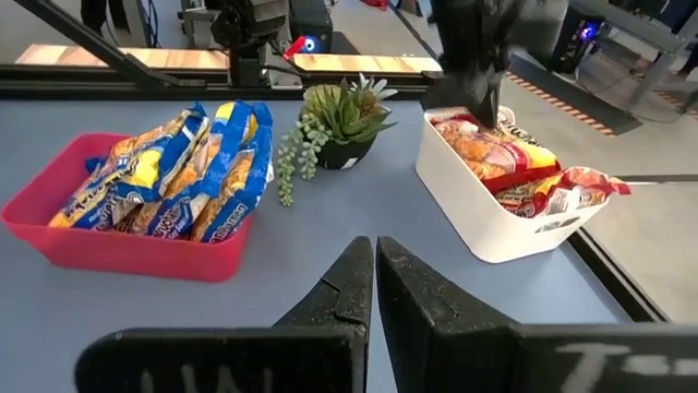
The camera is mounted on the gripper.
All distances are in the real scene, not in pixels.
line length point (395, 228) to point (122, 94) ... 17.0 inches
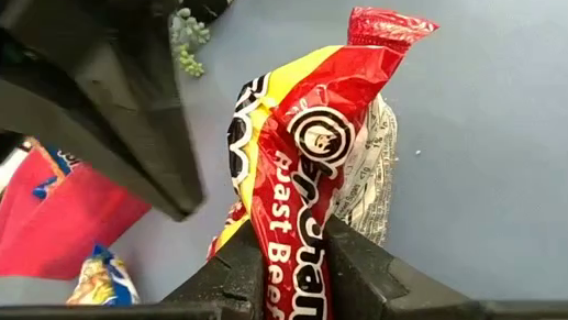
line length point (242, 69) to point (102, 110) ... 7.6 inches
